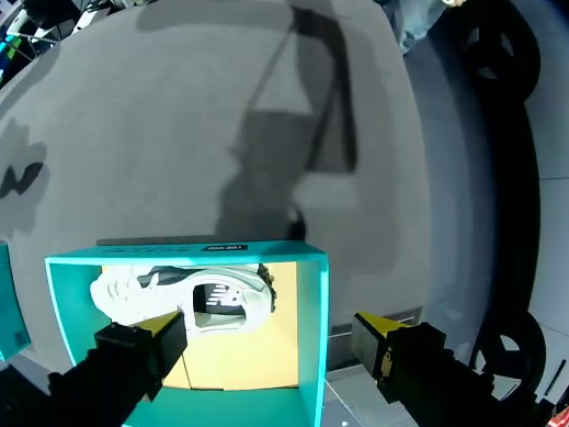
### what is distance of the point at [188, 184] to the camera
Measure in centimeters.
I'd say 34 cm.

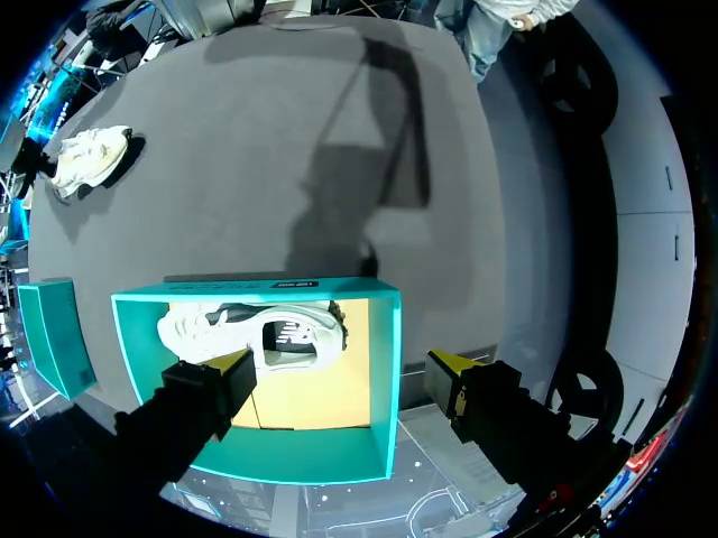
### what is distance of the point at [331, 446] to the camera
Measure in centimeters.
I'd say 33 cm.

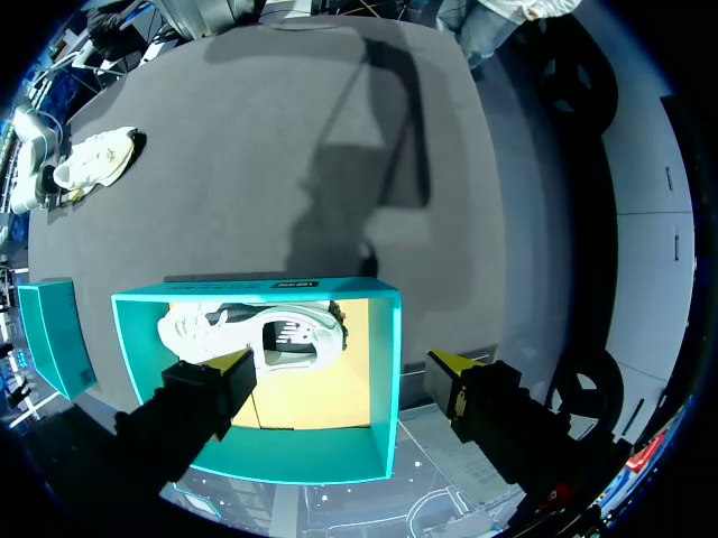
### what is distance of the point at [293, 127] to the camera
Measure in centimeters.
I'd say 34 cm.

